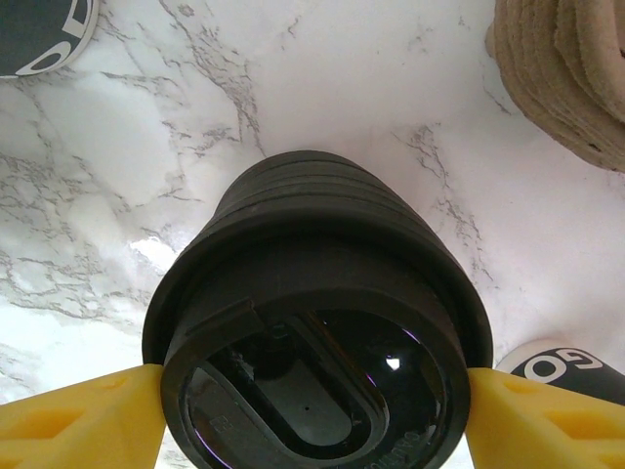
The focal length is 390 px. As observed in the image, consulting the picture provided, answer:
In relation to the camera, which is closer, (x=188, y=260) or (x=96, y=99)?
(x=188, y=260)

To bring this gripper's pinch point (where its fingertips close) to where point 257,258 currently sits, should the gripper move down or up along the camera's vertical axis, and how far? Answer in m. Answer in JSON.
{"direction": "up", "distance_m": 0.032}

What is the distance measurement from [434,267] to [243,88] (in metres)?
0.115

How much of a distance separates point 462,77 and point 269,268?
140 mm

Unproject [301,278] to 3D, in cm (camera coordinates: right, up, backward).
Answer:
(-0.2, -0.8, -7.4)

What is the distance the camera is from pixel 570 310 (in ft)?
0.711

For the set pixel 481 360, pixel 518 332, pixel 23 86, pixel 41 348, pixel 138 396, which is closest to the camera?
pixel 138 396

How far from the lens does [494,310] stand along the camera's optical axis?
211 mm

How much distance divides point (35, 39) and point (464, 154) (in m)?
0.169

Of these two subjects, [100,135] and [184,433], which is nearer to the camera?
[184,433]

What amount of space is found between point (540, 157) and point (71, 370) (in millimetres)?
256

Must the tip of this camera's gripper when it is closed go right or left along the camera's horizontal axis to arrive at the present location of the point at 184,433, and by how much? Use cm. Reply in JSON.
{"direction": "left", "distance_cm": 3.0}

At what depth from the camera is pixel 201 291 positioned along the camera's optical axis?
0.087 m

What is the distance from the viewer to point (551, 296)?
212 mm

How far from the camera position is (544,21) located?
0.335ft

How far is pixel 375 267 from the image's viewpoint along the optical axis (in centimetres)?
7.9

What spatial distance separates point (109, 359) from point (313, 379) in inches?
6.14

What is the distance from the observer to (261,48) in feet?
0.511

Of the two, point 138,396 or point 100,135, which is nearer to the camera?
point 138,396

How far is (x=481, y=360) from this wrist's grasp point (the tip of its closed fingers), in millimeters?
44

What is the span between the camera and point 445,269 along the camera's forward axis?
87mm

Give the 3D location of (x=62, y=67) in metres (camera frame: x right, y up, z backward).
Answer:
(-0.098, 0.067, -0.149)

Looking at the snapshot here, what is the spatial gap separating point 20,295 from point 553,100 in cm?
22.9

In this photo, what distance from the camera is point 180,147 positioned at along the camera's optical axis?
16.5 centimetres

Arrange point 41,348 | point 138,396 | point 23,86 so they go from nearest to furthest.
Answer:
point 138,396, point 23,86, point 41,348

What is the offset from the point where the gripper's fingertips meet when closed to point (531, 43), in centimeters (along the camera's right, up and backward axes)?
(6.3, 9.2, -1.6)

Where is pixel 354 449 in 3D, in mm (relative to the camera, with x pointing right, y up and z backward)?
(10, -49, -88)
